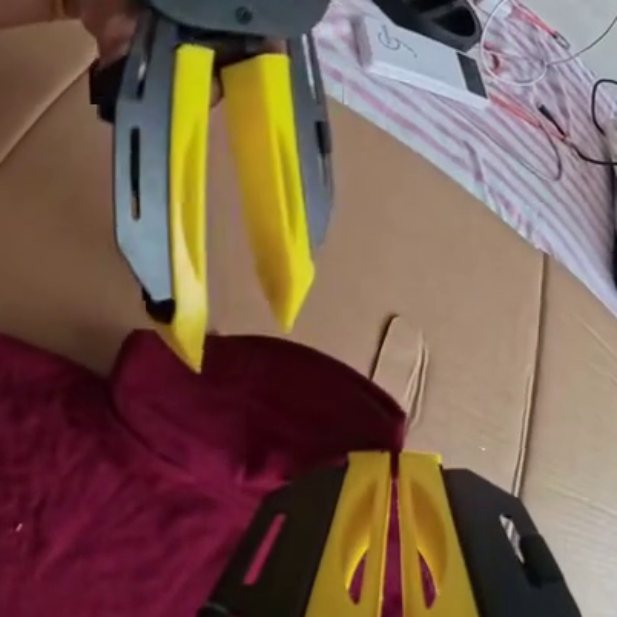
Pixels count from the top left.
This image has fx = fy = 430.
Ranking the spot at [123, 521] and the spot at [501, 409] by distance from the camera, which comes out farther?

the spot at [501, 409]

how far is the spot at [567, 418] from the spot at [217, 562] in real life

47.5 cm

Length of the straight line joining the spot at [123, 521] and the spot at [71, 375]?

10.9 cm

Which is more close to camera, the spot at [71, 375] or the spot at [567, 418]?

the spot at [71, 375]

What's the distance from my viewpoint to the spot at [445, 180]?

54.9 cm

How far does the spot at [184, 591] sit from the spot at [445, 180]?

53.7 cm

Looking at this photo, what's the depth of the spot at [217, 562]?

27.8 cm

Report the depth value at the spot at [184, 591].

26.2 cm

